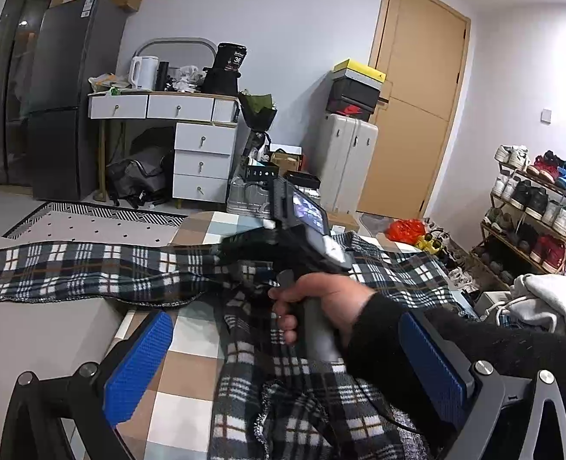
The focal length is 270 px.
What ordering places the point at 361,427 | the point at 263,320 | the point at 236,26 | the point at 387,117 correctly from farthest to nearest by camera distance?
1. the point at 387,117
2. the point at 236,26
3. the point at 263,320
4. the point at 361,427

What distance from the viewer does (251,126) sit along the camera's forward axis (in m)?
1.486

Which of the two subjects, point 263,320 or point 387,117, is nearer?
point 263,320

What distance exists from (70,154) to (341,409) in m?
1.714

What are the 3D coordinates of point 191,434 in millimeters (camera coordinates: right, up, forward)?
(-84, -185, 182)

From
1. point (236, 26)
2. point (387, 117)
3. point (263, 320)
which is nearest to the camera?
point (263, 320)

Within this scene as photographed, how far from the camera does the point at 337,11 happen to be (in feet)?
4.419

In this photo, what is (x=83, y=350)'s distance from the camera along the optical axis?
19.5 cm

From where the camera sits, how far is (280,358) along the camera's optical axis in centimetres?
28.2

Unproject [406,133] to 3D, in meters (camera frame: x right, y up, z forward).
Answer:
(0.940, 0.738, 1.811)

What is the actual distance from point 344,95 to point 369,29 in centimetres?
70.3

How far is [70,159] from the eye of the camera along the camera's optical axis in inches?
46.04

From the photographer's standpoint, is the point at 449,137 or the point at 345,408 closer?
the point at 345,408

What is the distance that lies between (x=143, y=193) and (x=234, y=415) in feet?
4.928

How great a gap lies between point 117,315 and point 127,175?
1.355m

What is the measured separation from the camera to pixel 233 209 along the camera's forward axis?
124.8 centimetres

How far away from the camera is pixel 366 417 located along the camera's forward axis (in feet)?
0.724

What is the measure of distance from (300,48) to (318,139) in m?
0.649

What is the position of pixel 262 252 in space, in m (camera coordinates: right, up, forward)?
(-0.018, -0.020, 0.243)

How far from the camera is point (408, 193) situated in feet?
6.700

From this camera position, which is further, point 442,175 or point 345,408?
point 442,175

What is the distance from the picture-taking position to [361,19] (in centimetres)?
138.3

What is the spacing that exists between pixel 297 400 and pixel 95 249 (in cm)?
32.5
